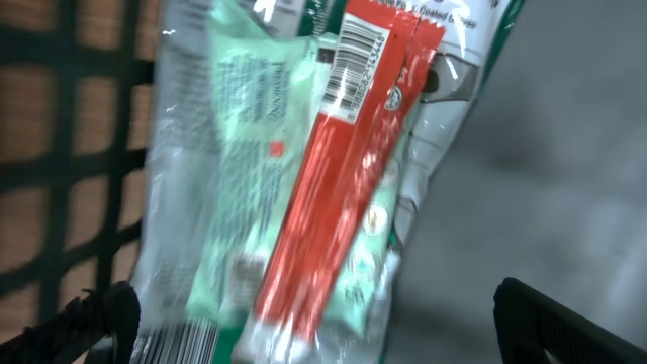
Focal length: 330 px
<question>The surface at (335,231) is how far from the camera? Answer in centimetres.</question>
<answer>Approximately 12.9 centimetres.</answer>
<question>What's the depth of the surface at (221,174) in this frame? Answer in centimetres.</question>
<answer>Approximately 12.9 centimetres.</answer>
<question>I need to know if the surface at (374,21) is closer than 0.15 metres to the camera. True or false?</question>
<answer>True.</answer>
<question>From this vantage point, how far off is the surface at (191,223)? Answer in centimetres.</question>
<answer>Approximately 14.5 centimetres.</answer>
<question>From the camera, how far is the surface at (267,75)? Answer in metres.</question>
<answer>Approximately 0.122 metres.</answer>
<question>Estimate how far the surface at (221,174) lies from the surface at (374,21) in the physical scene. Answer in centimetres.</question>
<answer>Approximately 8.0 centimetres.</answer>
